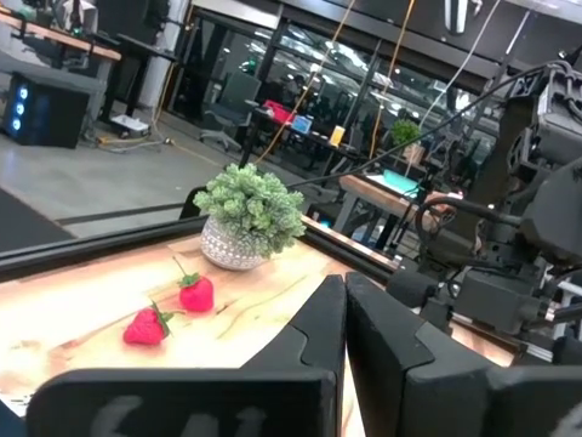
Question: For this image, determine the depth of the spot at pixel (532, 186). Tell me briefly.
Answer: In camera coordinates, the spot at pixel (532, 186) has a depth of 0.31 metres.

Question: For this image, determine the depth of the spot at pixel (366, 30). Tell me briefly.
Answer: In camera coordinates, the spot at pixel (366, 30) has a depth of 4.40 metres.

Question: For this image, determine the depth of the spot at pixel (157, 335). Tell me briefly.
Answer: In camera coordinates, the spot at pixel (157, 335) has a depth of 0.35 metres.

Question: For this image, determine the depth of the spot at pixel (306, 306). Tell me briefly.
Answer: In camera coordinates, the spot at pixel (306, 306) has a depth of 0.08 metres.

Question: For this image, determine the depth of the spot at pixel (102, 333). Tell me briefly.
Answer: In camera coordinates, the spot at pixel (102, 333) has a depth of 0.35 metres.

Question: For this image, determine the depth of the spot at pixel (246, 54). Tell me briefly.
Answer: In camera coordinates, the spot at pixel (246, 54) has a depth of 4.67 metres.

